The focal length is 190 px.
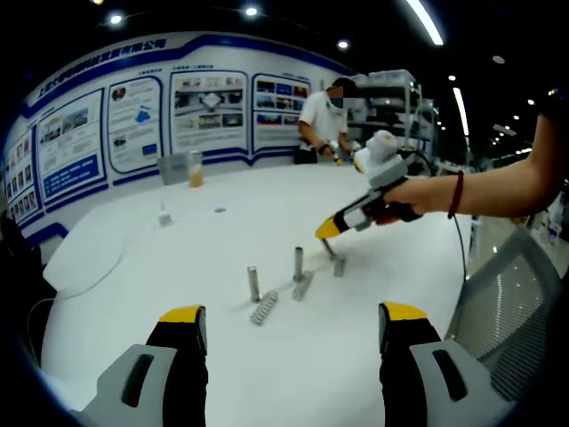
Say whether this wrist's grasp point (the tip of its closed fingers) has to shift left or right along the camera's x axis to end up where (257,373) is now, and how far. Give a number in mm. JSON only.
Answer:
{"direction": "left", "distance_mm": 36}

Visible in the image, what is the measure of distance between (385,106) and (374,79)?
1.479 m

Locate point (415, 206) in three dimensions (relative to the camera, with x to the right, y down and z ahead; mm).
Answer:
(189, -16, 235)

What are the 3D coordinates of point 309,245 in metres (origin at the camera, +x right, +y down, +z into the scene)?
(0.043, 0.055, 0.379)

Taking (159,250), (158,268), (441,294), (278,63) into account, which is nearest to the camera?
(441,294)

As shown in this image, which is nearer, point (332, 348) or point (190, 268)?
point (332, 348)

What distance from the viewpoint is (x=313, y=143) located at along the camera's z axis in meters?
1.421

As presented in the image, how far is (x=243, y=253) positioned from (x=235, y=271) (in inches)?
2.21

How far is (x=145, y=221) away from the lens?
47.0cm

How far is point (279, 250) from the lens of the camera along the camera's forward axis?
364 millimetres

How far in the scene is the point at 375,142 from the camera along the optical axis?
0.223 m

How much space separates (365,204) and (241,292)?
0.222 meters

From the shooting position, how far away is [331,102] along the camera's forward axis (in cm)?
135.6

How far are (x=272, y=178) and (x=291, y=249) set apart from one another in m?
0.651

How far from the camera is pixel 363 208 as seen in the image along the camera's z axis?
0.256 meters

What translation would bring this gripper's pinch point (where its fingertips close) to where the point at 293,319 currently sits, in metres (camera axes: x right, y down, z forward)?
(0.003, 0.071, 0.100)

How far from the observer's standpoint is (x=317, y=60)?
7.398ft

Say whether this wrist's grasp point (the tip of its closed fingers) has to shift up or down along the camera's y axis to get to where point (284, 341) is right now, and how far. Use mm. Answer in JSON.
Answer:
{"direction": "down", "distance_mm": 85}

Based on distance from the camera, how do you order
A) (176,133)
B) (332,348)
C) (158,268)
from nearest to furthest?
(332,348)
(158,268)
(176,133)

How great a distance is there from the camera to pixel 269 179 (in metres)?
0.921

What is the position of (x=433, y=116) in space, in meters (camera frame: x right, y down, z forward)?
(2.596, -1.812, 2.270)

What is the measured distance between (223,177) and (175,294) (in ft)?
2.838

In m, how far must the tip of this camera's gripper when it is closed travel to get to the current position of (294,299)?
0.145

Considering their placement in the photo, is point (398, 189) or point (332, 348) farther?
point (398, 189)

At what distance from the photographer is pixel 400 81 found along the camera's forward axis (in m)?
1.553

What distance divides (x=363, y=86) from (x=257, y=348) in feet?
9.581

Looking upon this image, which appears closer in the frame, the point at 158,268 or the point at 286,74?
the point at 158,268
